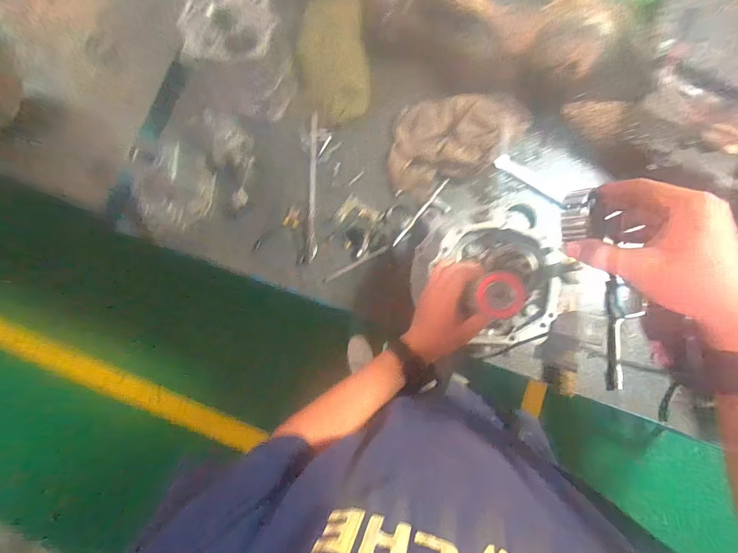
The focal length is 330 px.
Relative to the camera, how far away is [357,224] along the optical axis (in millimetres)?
753

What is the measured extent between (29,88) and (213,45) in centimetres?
47.4

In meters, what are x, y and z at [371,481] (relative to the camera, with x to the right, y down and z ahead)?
(0.003, 0.194, 0.308)

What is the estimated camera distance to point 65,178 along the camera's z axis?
77.9 cm

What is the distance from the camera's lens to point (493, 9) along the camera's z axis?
0.664 metres

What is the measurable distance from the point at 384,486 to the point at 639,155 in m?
0.912

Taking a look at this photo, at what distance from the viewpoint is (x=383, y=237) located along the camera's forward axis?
74.5 centimetres

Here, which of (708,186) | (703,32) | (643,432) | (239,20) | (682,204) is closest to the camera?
(682,204)

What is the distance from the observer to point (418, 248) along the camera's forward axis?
2.393ft

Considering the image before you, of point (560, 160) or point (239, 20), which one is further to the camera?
point (560, 160)

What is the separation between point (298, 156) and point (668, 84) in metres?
0.772

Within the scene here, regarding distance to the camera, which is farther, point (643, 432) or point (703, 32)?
point (643, 432)

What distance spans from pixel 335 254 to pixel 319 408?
0.403m

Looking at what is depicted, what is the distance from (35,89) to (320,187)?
2.193ft

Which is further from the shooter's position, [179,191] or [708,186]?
[708,186]

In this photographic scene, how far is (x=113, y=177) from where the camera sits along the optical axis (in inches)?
32.85

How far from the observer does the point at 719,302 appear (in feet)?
0.817

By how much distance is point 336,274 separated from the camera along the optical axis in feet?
2.470

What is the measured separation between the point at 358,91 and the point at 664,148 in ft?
2.473

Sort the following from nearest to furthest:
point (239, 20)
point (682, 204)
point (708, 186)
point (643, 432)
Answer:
point (682, 204) → point (239, 20) → point (708, 186) → point (643, 432)

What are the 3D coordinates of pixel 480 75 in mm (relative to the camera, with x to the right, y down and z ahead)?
(259, -467, 758)

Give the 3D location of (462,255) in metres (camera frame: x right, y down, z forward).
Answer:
(0.175, -0.039, 0.608)

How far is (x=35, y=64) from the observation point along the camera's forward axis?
73.7 cm
